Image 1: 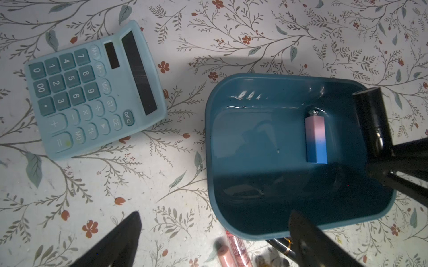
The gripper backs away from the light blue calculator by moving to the right.
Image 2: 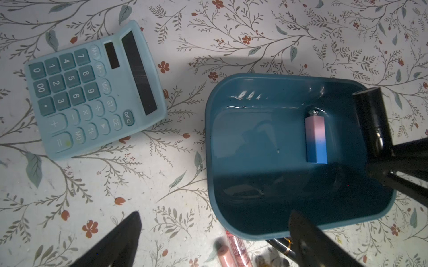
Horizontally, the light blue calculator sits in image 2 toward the left.
